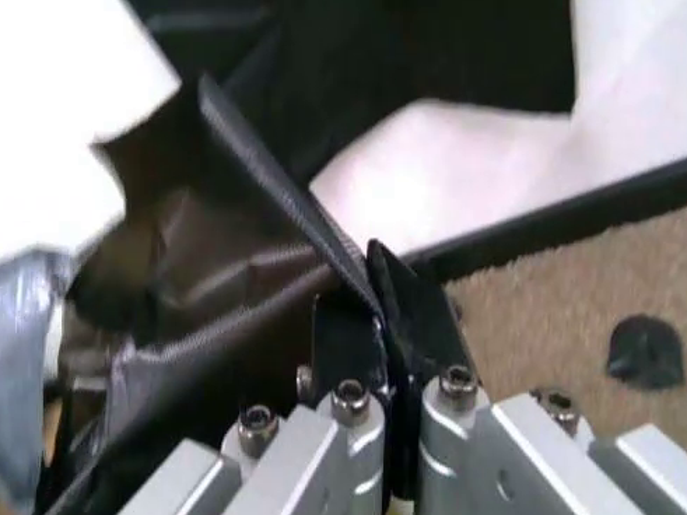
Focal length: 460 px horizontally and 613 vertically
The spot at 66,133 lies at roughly 464 mm from the camera.
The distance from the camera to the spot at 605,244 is 512 mm.
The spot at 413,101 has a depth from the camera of 429 mm.
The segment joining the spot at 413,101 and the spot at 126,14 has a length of 264 mm.
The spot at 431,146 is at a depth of 468 mm.
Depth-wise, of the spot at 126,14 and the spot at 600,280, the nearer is the spot at 126,14.
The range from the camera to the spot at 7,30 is 398 mm.
